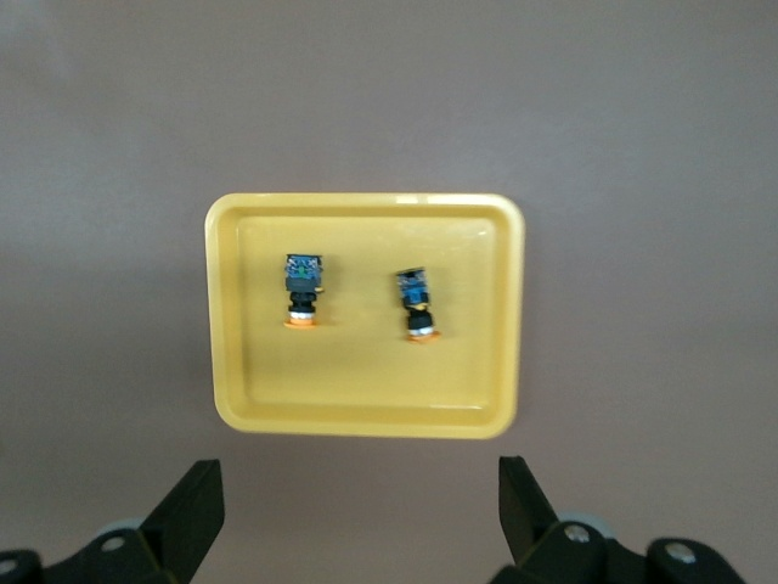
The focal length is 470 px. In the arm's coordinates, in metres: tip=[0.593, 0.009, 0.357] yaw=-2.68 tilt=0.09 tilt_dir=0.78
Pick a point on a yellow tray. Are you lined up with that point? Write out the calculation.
Yellow tray: at (365, 415)
Spot straight below the gripper: (404, 306)
Error right in the image ≈ -0.048 m
Error up in the image ≈ -0.129 m
Image right, in the arm's axes = (cos(yaw), sin(yaw)) = (cos(-2.68), sin(-2.68)) = (-0.895, -0.445)
Image up, in the arm's axes = (-sin(yaw), cos(yaw)) = (0.445, -0.895)
Move = error right · image right + error up · image up = -0.048 · (-0.895, -0.445) + (-0.129) · (0.445, -0.895) = (-0.014, 0.137) m
New position = tip + move = (0.593, 0.009) + (-0.014, 0.137) = (0.579, 0.146) m
Length of the move = √((-0.014)² + 0.137²) = 0.138 m
Lined up (within 0.02 m)? 0.138 ≥ 0.02, so no
